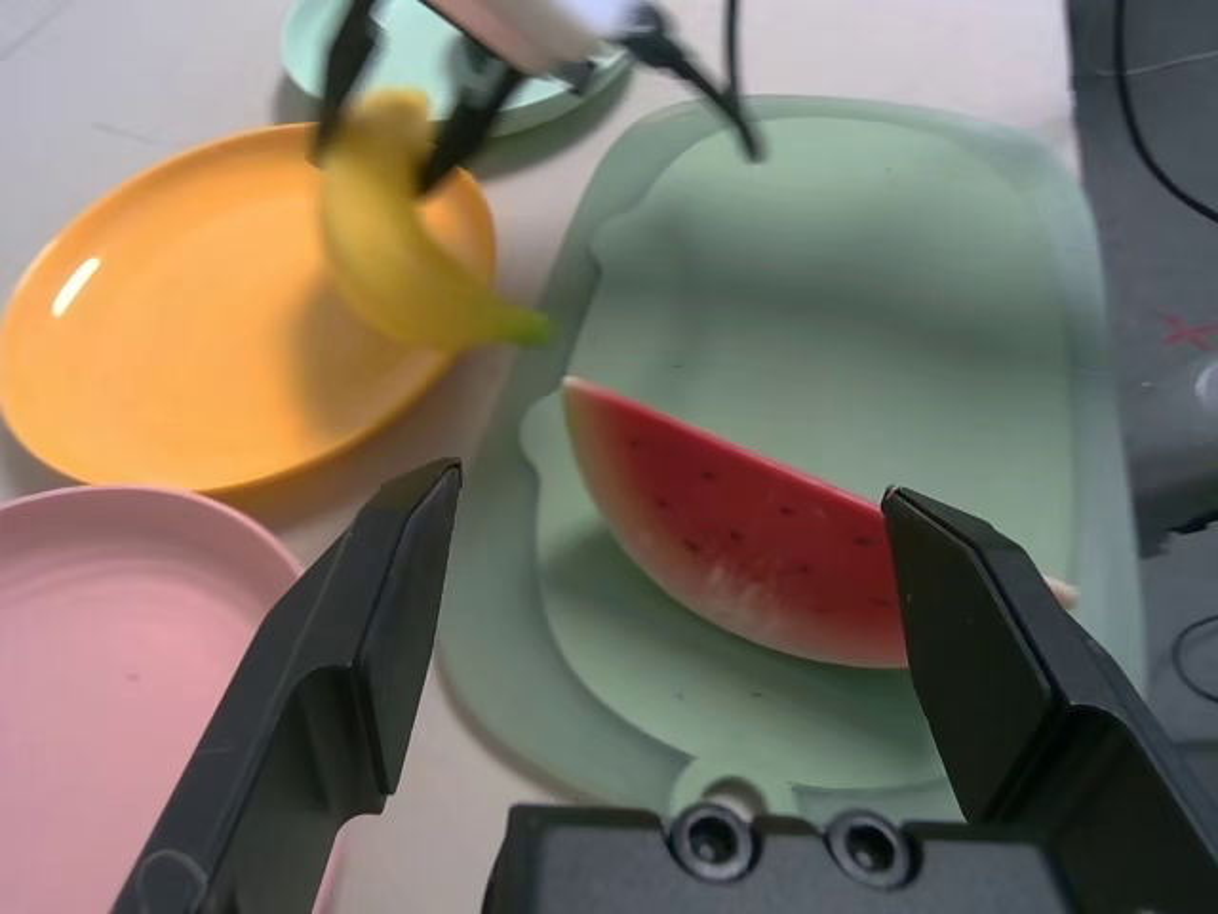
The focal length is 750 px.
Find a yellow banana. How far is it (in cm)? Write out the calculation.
Position in the image: (394, 275)
Edges: (343, 123), (465, 347)
Apparent span = √((465 − 343)² + (347 − 123)²) = 255 px
Physical span ≈ 9.8 cm
Depth = focal length × physical span ÷ apparent span = 750 × 9.8 ÷ 255 = 28.8 cm
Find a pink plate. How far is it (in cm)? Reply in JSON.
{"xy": [137, 591], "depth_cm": 25.2}
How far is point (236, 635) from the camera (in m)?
0.24
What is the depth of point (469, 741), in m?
0.22
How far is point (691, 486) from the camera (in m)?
0.20
